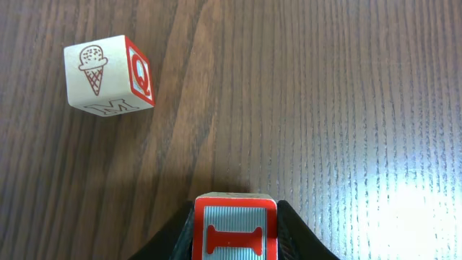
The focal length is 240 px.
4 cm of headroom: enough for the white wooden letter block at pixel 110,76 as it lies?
Yes.
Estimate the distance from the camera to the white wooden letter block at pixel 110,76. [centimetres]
The estimated depth of the white wooden letter block at pixel 110,76 from the camera is 10.6 cm.
